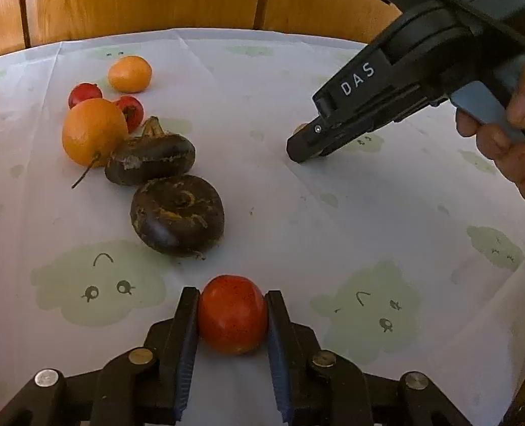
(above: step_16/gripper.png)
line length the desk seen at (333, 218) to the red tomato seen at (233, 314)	100 mm
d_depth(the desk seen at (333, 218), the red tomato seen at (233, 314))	80 mm
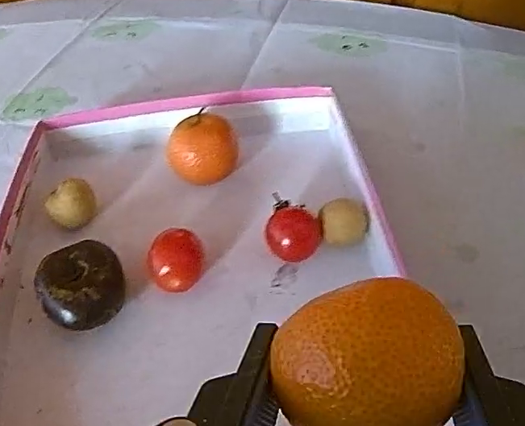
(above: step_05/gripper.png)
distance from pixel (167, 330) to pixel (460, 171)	193 mm
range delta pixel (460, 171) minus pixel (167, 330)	70 mm
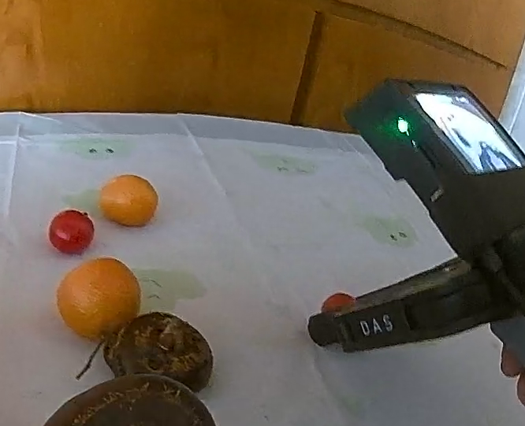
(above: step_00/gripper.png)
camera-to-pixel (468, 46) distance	651 mm
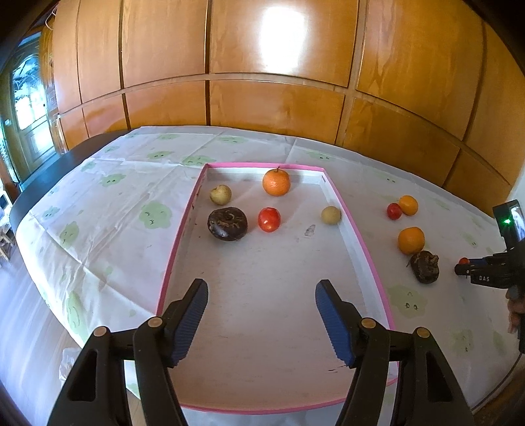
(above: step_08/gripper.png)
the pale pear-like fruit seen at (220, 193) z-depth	244 mm
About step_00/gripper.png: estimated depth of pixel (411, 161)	181 mm
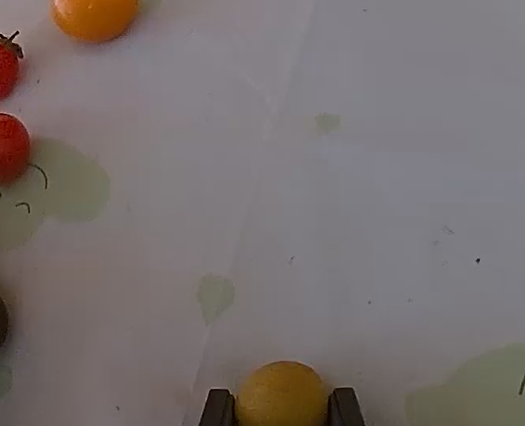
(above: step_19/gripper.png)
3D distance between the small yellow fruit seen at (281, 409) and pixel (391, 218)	61 mm
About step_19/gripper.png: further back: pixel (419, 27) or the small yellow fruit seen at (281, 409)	Pixel (419, 27)
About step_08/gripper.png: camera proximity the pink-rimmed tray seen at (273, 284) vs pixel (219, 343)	Pixel (219, 343)
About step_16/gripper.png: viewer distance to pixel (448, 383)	117 mm
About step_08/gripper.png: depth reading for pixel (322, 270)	200 mm
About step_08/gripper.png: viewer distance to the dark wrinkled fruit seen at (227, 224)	200 mm
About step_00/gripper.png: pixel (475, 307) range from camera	158 mm
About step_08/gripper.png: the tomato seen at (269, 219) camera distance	218 mm
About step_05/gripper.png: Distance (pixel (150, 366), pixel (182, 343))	18 mm
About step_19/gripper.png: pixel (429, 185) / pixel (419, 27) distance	62 mm
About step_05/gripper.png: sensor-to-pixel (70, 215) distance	243 mm
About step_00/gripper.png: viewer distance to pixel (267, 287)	303 mm
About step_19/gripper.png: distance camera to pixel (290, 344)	124 mm
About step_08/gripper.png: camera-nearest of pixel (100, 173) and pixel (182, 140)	Pixel (100, 173)
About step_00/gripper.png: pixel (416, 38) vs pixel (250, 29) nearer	Pixel (250, 29)
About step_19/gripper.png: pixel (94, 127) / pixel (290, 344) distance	101 mm
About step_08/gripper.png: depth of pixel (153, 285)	176 mm
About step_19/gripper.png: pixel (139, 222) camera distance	146 mm
